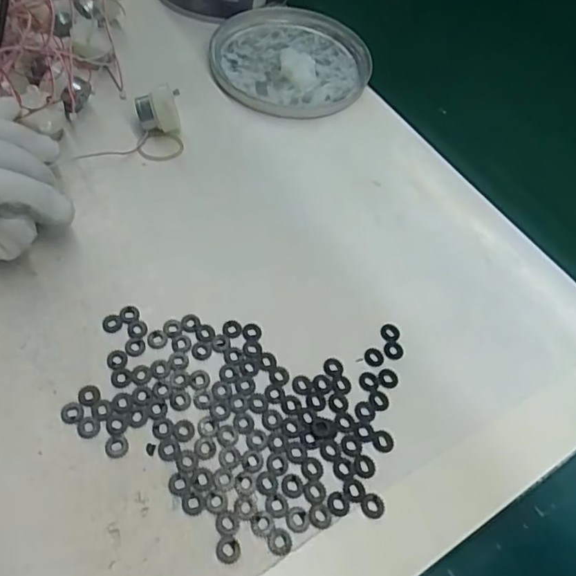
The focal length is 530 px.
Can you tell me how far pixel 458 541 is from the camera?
0.864ft

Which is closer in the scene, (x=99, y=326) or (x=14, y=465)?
(x=14, y=465)

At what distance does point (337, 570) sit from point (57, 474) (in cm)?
13.2

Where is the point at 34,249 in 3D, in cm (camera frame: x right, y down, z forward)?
(-15.0, -2.3, 29.5)

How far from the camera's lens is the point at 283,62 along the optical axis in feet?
1.347

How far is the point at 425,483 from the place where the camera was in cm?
27.3

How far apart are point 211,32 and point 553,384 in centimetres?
35.8

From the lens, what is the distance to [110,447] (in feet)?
0.822

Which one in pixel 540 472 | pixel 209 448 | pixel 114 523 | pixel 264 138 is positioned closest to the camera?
pixel 114 523

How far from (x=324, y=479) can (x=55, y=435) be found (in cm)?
13.0

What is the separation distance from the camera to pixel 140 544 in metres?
0.234

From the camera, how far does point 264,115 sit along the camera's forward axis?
1.272ft

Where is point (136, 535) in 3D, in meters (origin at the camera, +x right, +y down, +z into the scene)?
(-0.068, 0.107, 0.235)

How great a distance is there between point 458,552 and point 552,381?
4.39 inches

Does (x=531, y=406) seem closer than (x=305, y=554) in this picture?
No

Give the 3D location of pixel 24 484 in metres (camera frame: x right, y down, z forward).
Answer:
(-0.119, 0.088, 0.234)

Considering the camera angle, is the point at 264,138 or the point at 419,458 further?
the point at 264,138

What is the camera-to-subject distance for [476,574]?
25.8 centimetres

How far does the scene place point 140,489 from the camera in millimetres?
245

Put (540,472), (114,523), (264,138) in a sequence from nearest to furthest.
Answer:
(114,523), (540,472), (264,138)

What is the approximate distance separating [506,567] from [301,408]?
0.368ft

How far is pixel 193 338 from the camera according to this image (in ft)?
0.942

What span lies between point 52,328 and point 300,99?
25.6cm
